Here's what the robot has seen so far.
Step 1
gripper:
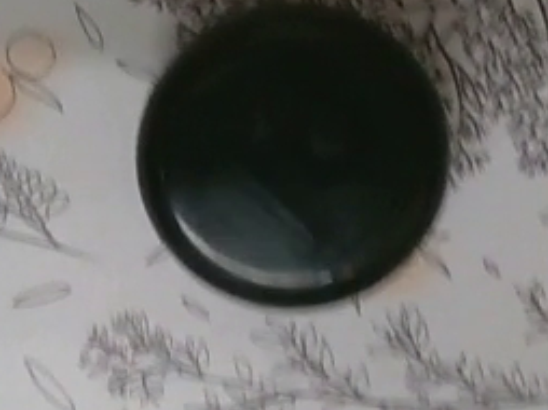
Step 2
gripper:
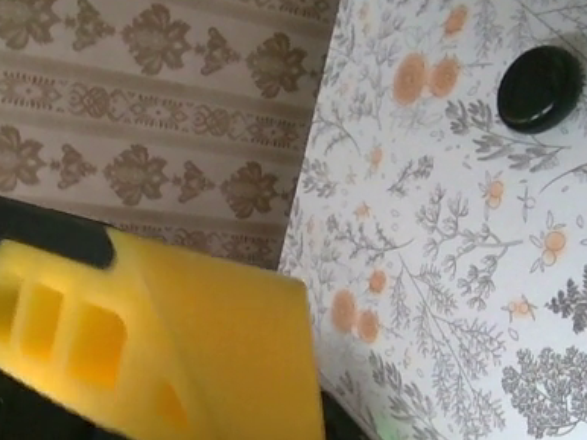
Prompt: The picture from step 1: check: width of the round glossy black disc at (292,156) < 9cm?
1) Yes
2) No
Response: 1)

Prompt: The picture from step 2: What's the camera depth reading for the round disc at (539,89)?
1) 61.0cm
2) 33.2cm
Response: 2)

